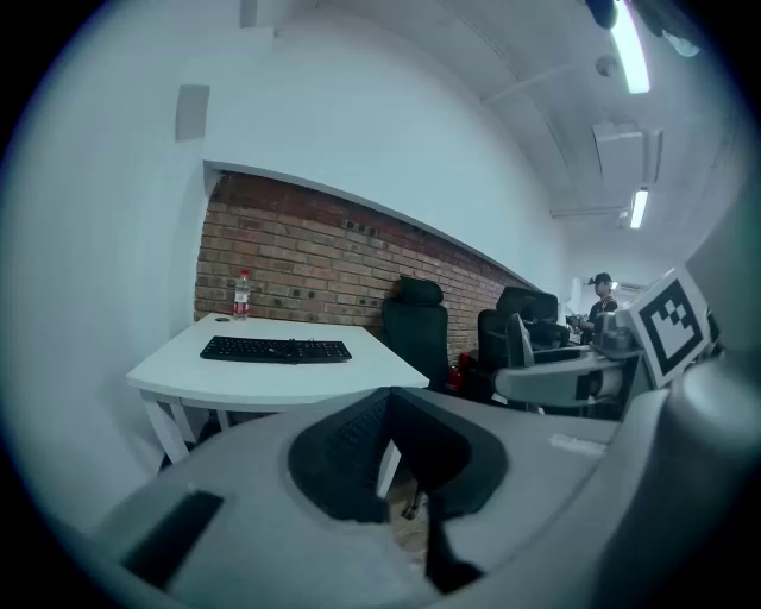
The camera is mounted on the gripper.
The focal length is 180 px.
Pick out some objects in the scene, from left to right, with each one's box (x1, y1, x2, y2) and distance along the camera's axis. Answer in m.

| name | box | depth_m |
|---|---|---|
| black keyboard | [200, 335, 352, 364] | 0.496 |
| plastic bottle | [233, 270, 251, 320] | 0.664 |
| black office chair | [382, 276, 448, 520] | 1.033 |
| black office chair | [463, 287, 570, 406] | 1.054 |

